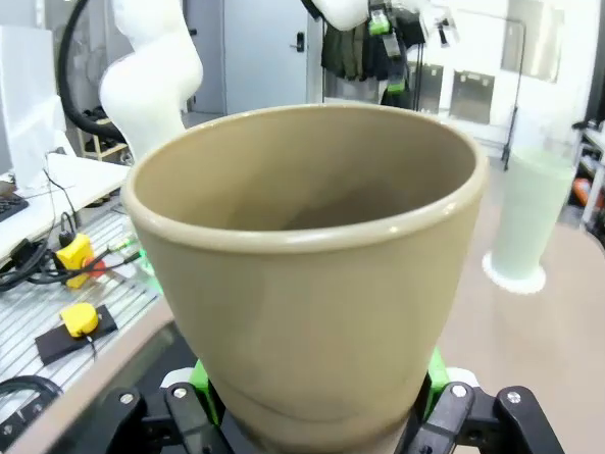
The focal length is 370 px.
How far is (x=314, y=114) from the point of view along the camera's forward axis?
0.111 metres

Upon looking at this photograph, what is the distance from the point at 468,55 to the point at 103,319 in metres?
3.717

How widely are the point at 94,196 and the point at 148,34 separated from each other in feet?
1.679

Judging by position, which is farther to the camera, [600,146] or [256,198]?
[600,146]

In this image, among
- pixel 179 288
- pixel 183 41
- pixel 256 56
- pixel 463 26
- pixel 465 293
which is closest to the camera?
pixel 179 288

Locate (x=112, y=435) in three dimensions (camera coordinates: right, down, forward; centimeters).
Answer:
(-4.9, 5.3, 7.6)

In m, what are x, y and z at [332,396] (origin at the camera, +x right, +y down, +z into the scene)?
(0.006, 0.037, 0.075)

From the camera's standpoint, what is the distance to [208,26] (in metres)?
4.041

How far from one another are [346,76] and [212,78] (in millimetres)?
1873

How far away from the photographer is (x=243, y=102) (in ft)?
13.144

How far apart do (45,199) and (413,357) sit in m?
1.010

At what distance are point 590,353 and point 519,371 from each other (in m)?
0.109

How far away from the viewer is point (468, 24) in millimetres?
2963

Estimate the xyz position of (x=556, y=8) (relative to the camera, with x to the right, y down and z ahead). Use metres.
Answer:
(2.426, -2.134, 2.499)

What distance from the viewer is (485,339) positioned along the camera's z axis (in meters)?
0.347

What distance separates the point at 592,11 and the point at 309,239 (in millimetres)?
4202

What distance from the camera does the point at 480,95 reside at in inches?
127.96

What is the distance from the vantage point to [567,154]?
122.04 inches

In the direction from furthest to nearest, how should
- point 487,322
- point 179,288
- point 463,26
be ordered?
1. point 463,26
2. point 487,322
3. point 179,288

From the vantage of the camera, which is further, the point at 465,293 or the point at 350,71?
the point at 350,71

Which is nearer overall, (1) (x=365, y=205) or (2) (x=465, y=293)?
(1) (x=365, y=205)

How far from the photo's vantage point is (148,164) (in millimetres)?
84

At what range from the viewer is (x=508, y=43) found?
287.9 cm
